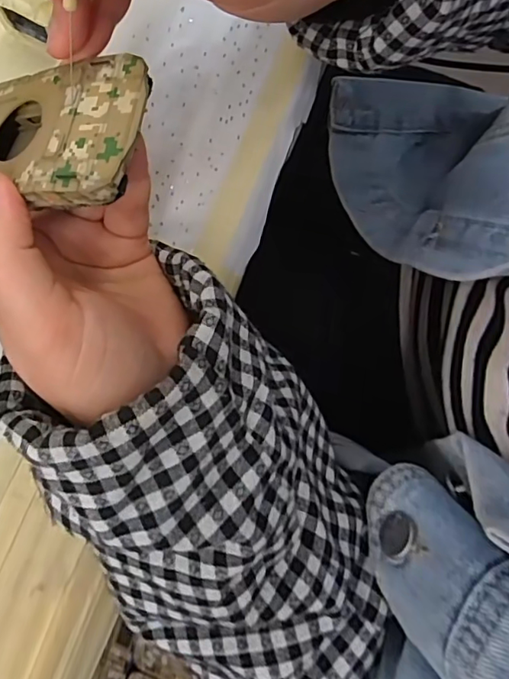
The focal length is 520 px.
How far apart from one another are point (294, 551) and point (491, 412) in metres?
0.095

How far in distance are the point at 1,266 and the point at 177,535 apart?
102 millimetres

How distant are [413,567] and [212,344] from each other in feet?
0.405

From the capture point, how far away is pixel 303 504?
0.257 meters

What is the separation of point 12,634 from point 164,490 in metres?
0.122

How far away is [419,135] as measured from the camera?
421mm

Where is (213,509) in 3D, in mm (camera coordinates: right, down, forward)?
(-18, 48, 199)

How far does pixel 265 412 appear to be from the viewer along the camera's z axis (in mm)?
208

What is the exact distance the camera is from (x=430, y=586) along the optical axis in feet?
0.800

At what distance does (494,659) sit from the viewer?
21.9 centimetres

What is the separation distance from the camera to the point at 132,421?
16.5 centimetres

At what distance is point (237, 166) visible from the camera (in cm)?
25.3

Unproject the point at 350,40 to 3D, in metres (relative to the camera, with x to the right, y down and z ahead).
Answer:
(0.044, -0.133, 0.215)

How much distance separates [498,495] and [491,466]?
0.011 meters

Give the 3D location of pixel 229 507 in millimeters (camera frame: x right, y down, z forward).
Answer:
(-13, 48, 200)

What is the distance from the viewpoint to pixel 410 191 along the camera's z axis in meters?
0.389

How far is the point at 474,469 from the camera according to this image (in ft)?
0.810

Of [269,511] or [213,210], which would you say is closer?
[269,511]

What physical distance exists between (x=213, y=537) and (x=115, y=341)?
0.070 m
